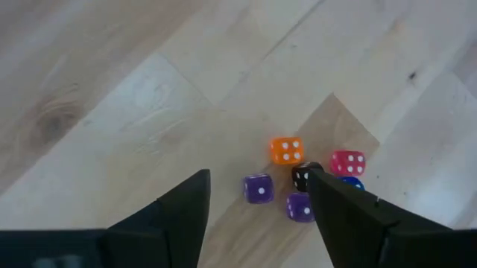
Query: which is closer to the gripper's fingertips, the red die at [348, 161] or the small orange die at [285, 146]? give the object's name.
Result: small orange die
Query: To put the small purple die at [257, 182] where the red die at [348, 161] is, should it go right or left in the photo?
Result: right
Query: What lateral direction should the gripper take to retreat from the small black die at [300, 170]?
Result: left
